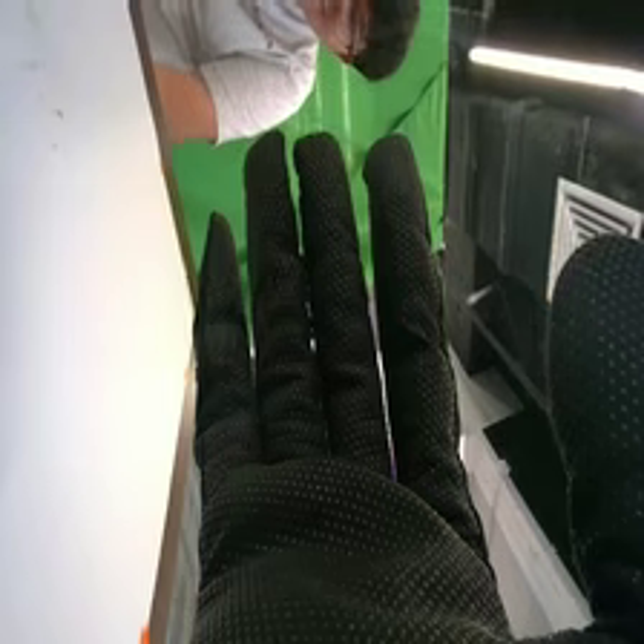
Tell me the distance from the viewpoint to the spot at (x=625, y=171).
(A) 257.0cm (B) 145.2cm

B

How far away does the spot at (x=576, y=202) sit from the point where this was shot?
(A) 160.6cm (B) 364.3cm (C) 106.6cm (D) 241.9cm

A

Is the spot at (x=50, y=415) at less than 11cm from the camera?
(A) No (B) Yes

A

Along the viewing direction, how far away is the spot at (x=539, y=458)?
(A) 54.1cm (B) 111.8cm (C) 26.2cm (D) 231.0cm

D

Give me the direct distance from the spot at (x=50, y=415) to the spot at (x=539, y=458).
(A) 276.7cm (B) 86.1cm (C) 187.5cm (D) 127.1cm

A

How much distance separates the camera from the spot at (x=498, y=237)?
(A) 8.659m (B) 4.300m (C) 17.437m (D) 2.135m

D

